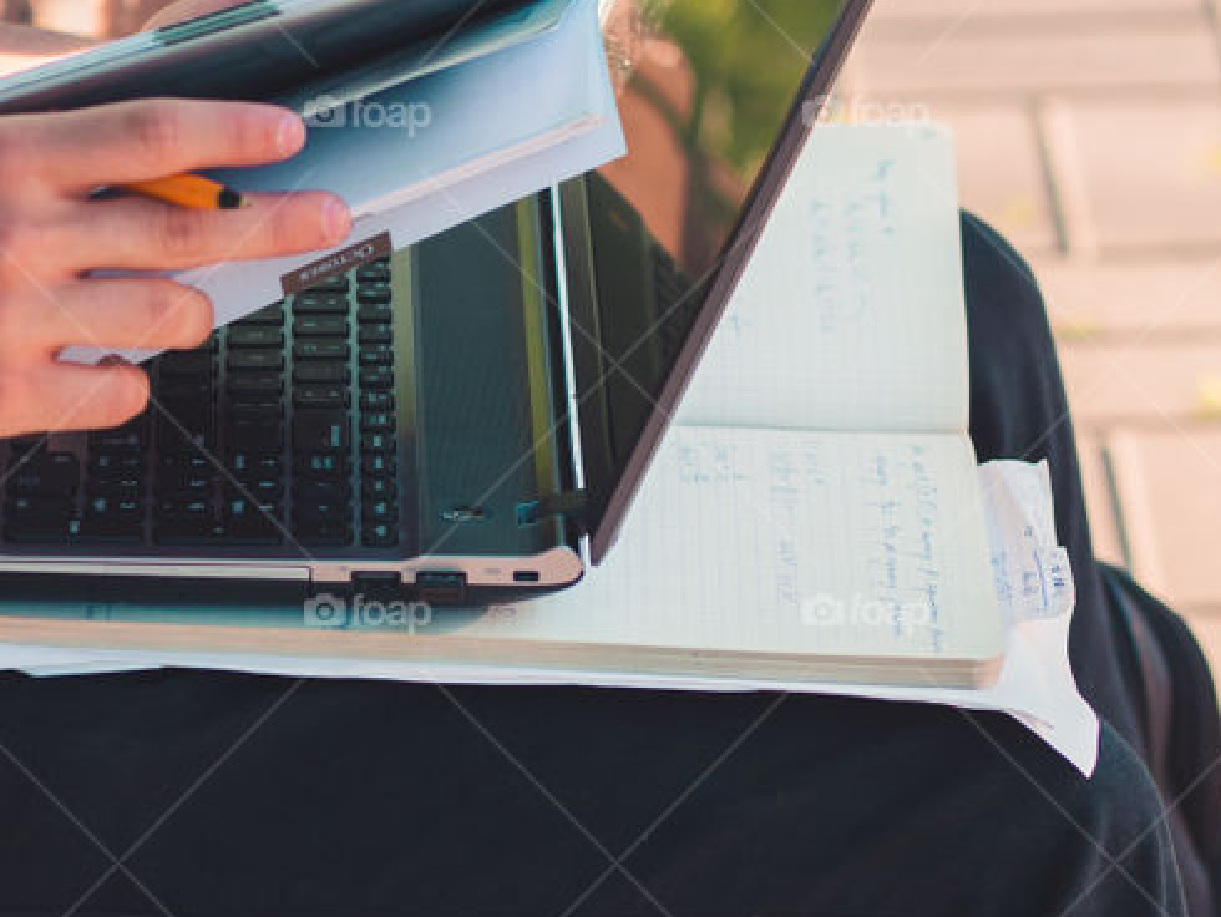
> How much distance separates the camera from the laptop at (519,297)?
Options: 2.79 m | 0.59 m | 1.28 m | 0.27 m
1.28 m
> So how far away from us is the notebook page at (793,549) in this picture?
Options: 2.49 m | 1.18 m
1.18 m
